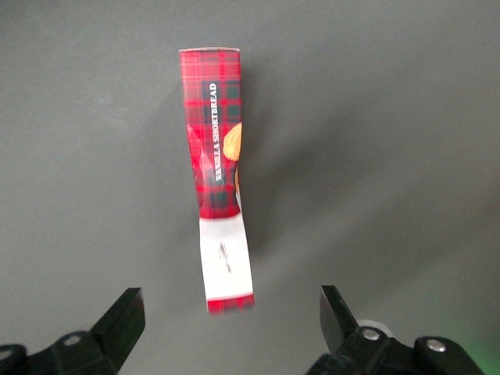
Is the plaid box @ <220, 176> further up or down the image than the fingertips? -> up
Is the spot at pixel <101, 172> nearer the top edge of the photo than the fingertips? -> yep
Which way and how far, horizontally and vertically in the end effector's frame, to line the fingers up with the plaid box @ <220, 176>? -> 0.011 meters left and 0.052 meters up
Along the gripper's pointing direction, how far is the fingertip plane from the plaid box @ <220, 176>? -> 0.075 meters
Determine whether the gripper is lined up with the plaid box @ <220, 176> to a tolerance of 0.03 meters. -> nope
